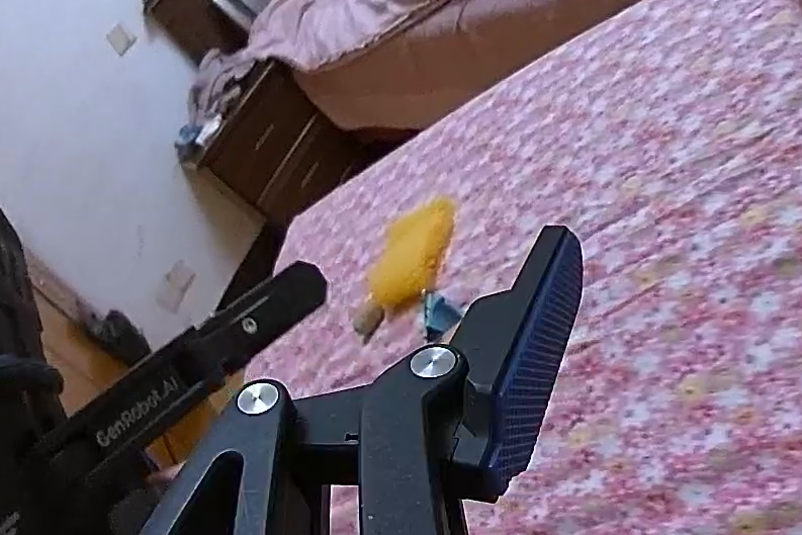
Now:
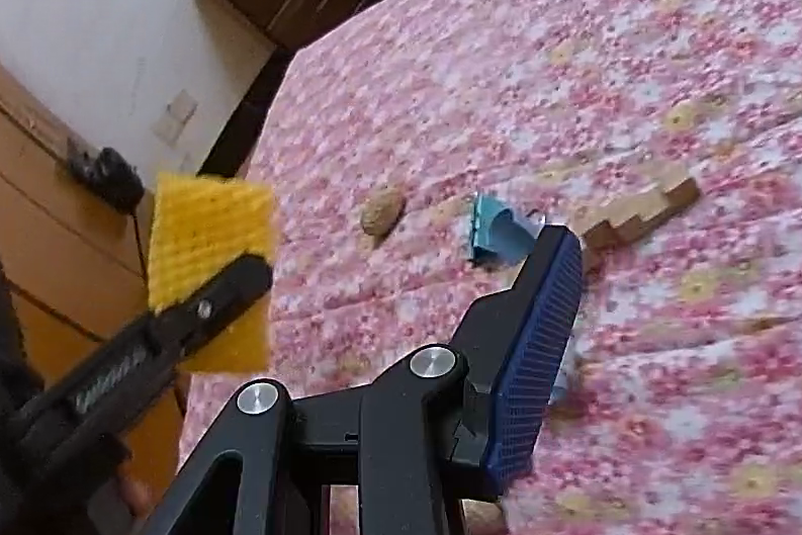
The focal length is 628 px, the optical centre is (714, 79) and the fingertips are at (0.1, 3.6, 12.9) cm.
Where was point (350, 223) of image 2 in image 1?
[347, 330]
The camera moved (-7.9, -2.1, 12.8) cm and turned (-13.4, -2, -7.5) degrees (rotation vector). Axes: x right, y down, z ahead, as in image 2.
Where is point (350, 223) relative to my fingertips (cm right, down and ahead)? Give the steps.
Match in image 1: (347, 330)
Lens distortion: too large to triangulate
Depth ≈ 29.0 cm
Right of the camera ≈ -19.6 cm
Down from the camera ≈ 7.7 cm
Offset = (right, down, depth) − fingertips = (-19.6, 7.7, 29.0) − (0.1, 3.6, 12.9) = (-19.7, 4.1, 16.1) cm
Between the fingers? no
